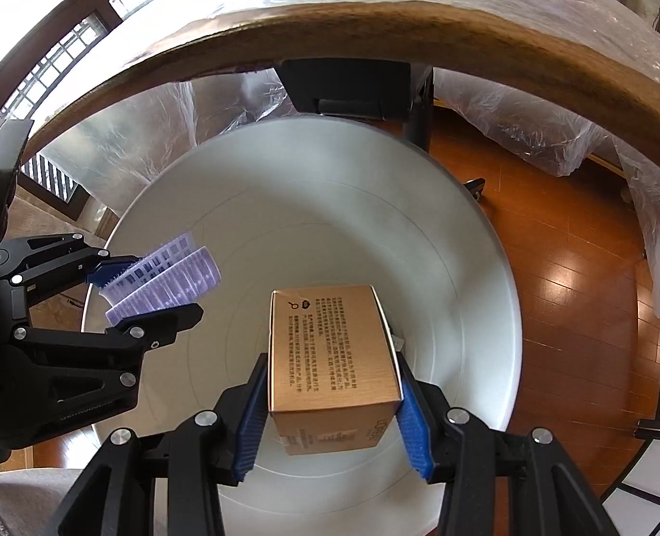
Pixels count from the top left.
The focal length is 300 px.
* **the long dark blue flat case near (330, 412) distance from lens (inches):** not in view
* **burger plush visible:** false
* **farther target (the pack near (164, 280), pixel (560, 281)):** pixel (560, 281)
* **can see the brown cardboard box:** true
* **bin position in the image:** (328, 194)
